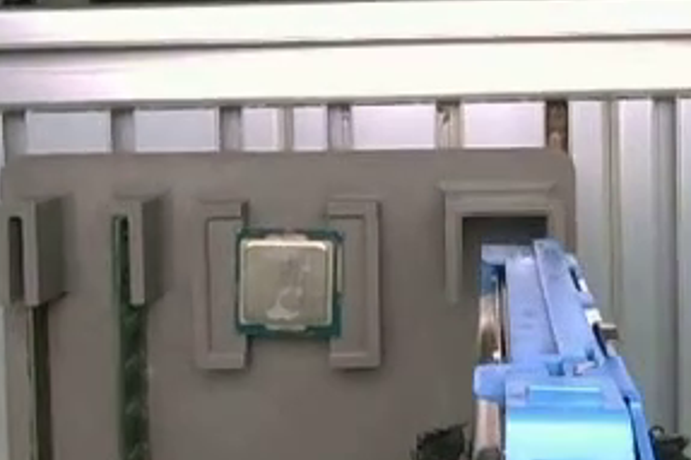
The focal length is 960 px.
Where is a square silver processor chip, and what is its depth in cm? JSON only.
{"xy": [287, 268], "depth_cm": 32.8}
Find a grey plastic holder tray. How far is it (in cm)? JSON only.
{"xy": [270, 441], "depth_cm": 34.3}
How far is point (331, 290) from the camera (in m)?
0.329
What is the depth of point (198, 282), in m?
0.331
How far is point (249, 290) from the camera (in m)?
0.329
